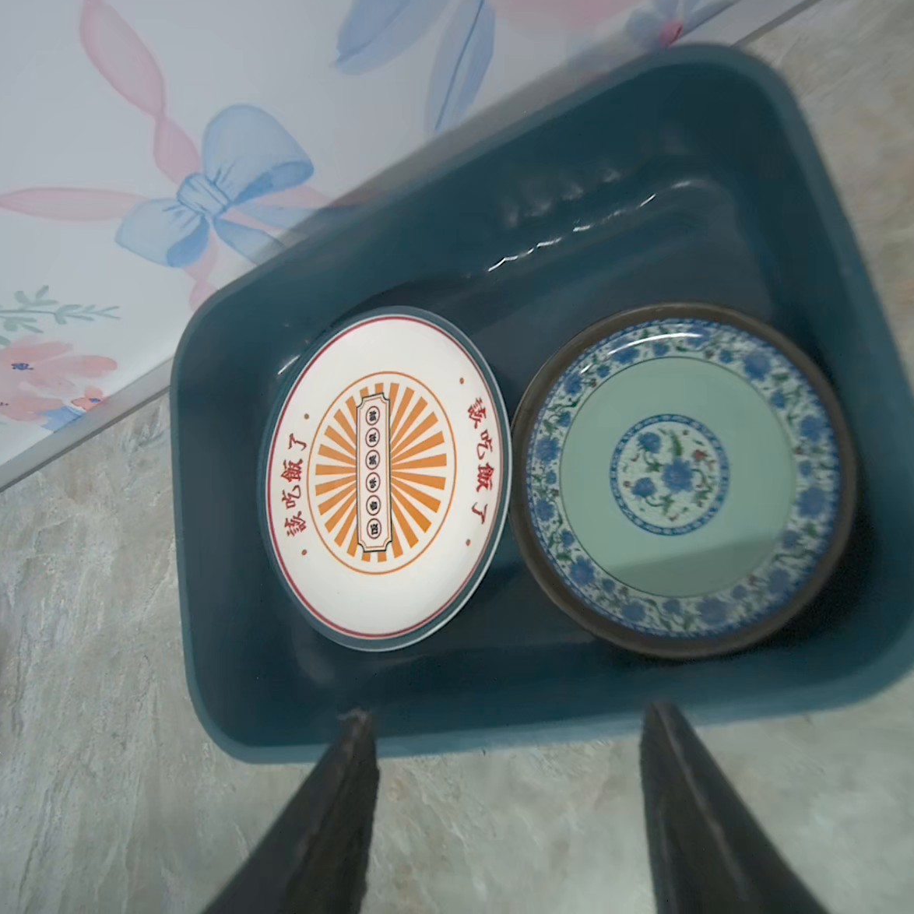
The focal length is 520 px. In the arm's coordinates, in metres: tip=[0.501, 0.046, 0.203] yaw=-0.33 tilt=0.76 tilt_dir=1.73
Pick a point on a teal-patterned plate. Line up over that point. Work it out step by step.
Teal-patterned plate: pixel (682, 441)
Spot straight below the gripper: (631, 625)
Error right in the picture ≈ 0.027 m
Error up in the picture ≈ 0.079 m
Picture right, in the arm's axes = (cos(yaw), sin(yaw)) = (cos(-0.33), sin(-0.33)) = (0.946, -0.324)
Picture up, in the arm's axes = (-sin(yaw), cos(yaw)) = (0.324, 0.946)
Move = error right × picture right + error up × picture up = 0.027 × (0.946, -0.324) + 0.079 × (0.324, 0.946) = (0.051, 0.066) m
Target = tip + move = (0.501, 0.046) + (0.051, 0.066) = (0.552, 0.112) m
Length of the move = √(0.051² + 0.066²) = 0.083 m
Already lined up (within 0.02 m)? 0.083 ≥ 0.02, so no
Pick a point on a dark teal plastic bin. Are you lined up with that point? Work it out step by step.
Dark teal plastic bin: pixel (655, 191)
Spot straight below the gripper: (631, 625)
Error right in the picture ≈ 0.022 m
Error up in the picture ≈ 0.203 m
Picture right, in the arm's axes = (cos(yaw), sin(yaw)) = (cos(-0.33), sin(-0.33)) = (0.946, -0.324)
Picture up, in the arm's axes = (-sin(yaw), cos(yaw)) = (0.324, 0.946)
Move = error right × picture right + error up × picture up = 0.022 × (0.946, -0.324) + 0.203 × (0.324, 0.946) = (0.087, 0.185) m
Target = tip + move = (0.501, 0.046) + (0.087, 0.185) = (0.588, 0.231) m
Length of the move = √(0.087² + 0.185²) = 0.204 m
Lined up (within 0.02 m)? 0.204 ≥ 0.02, so no
